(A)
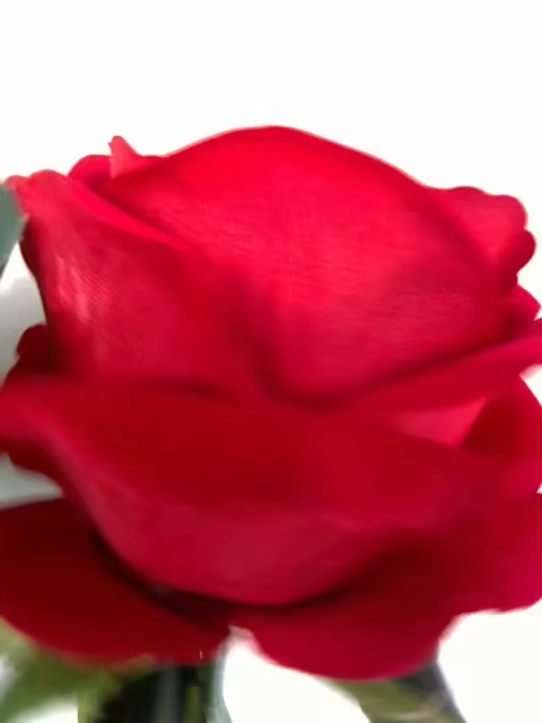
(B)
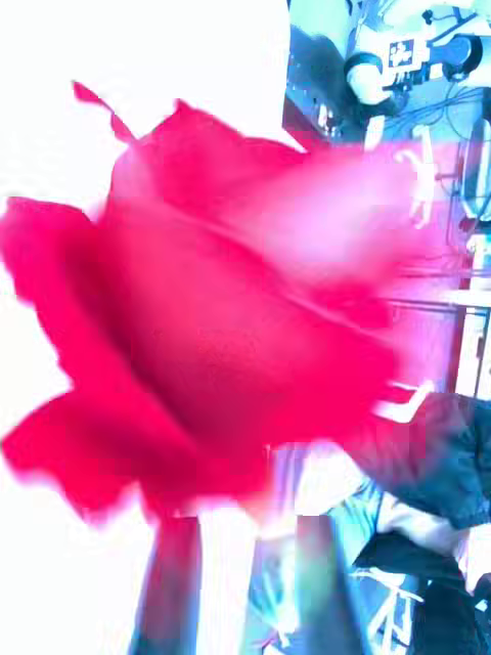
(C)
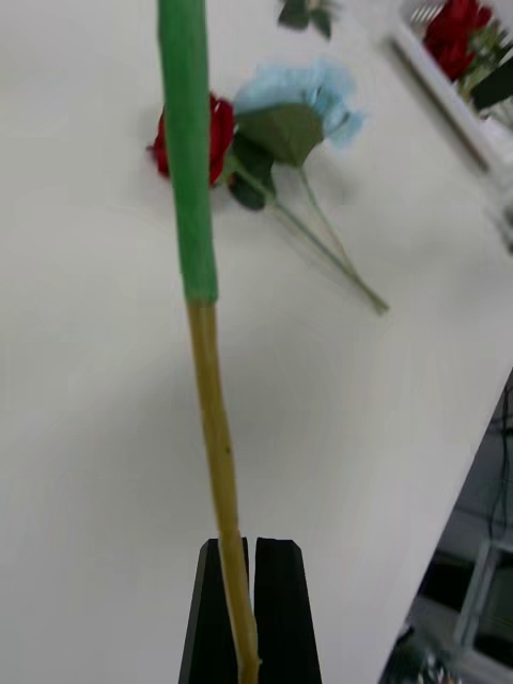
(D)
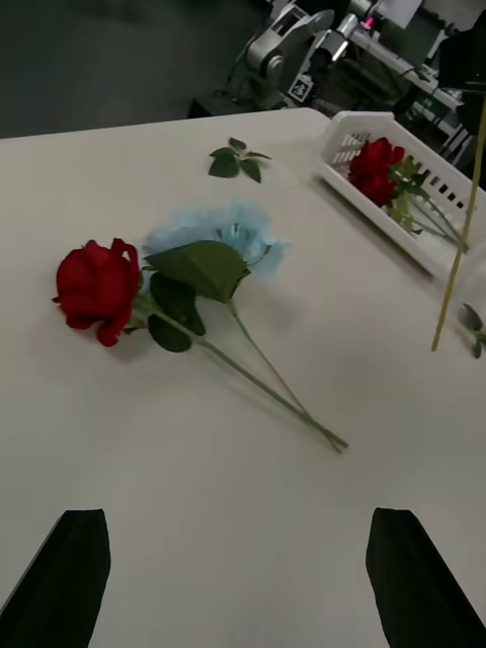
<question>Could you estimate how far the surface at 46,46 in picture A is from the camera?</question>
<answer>3.5 inches</answer>
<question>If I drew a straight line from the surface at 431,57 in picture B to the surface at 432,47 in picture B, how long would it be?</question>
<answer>1.0 inches</answer>
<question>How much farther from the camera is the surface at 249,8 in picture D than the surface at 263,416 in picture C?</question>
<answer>201.1 inches</answer>
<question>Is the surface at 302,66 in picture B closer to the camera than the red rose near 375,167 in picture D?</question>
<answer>no</answer>
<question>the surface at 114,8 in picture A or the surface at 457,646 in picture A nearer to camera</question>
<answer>the surface at 114,8 in picture A</answer>
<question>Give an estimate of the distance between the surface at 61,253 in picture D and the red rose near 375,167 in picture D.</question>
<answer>23.8 inches</answer>
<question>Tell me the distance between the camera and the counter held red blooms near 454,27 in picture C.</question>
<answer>28.1 inches</answer>
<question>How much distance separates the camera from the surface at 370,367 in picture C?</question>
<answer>17.8 inches</answer>
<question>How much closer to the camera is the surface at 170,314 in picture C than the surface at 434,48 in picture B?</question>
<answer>28.0 inches</answer>
